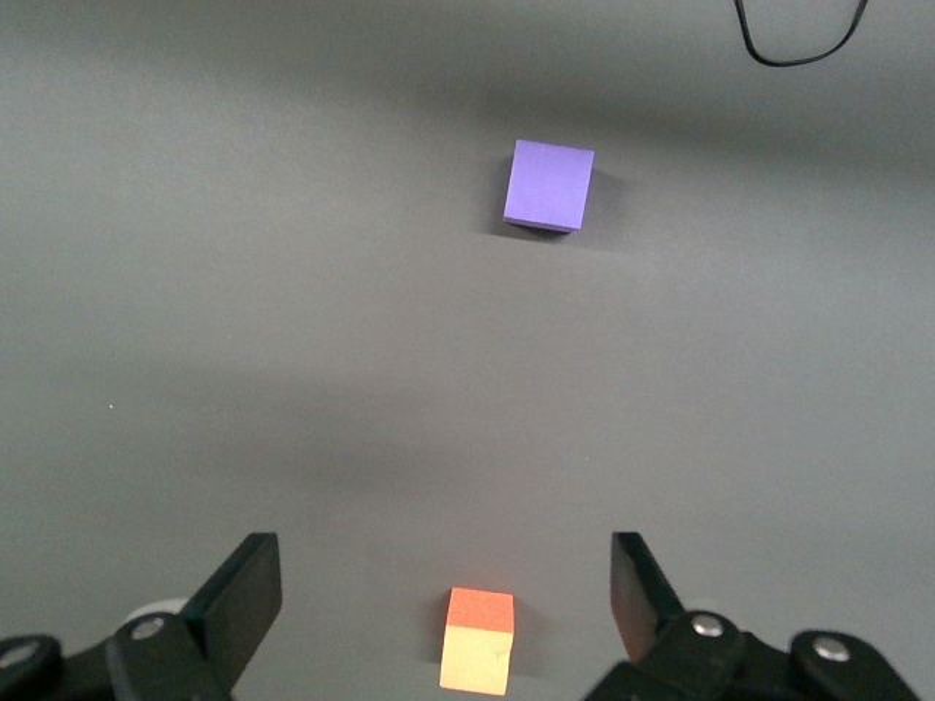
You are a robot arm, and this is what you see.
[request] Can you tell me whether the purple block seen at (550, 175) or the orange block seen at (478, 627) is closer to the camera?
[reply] The purple block is nearer the lens.
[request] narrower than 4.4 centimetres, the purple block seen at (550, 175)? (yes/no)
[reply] No
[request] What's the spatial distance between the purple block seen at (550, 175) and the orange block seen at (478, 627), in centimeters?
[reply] 38.9 centimetres or so.
